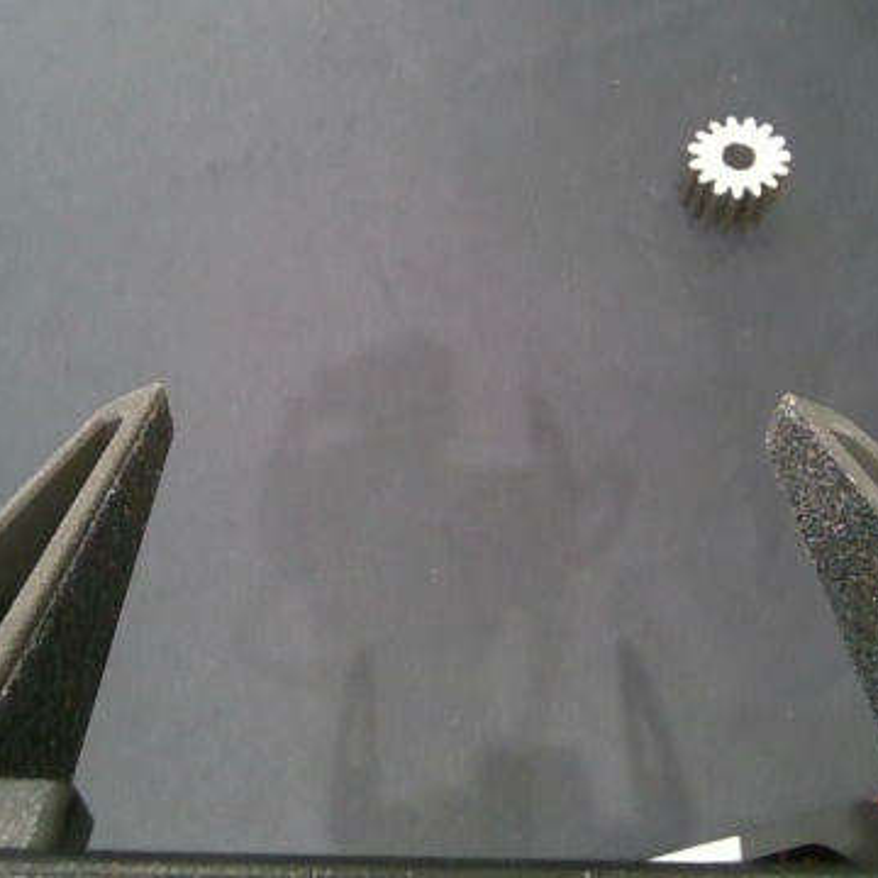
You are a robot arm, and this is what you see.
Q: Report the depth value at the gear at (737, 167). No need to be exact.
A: 35cm.
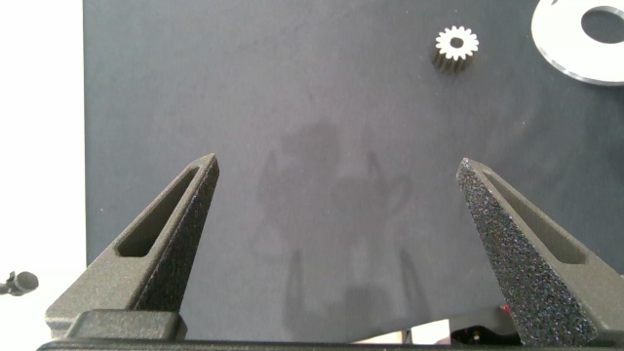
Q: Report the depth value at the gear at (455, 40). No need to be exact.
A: 33cm.
